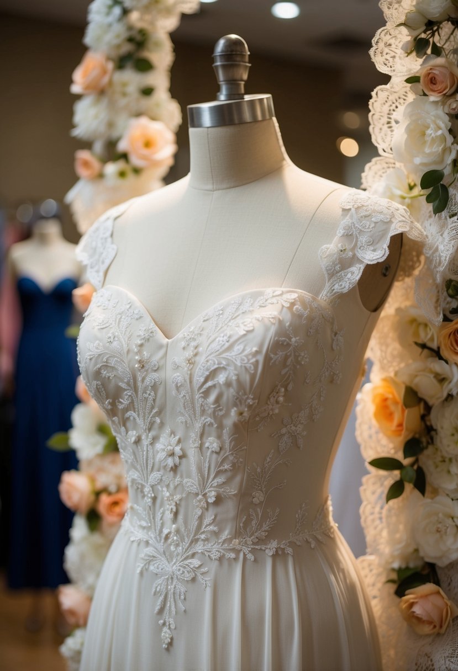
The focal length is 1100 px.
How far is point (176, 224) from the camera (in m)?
1.522
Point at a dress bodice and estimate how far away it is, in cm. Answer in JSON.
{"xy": [230, 407], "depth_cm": 135.3}
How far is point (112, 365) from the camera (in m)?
1.444
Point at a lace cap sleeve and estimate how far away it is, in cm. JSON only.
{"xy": [362, 239], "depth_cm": 139.6}
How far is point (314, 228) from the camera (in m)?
1.424
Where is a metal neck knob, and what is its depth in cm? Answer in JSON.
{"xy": [231, 90], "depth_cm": 145.1}
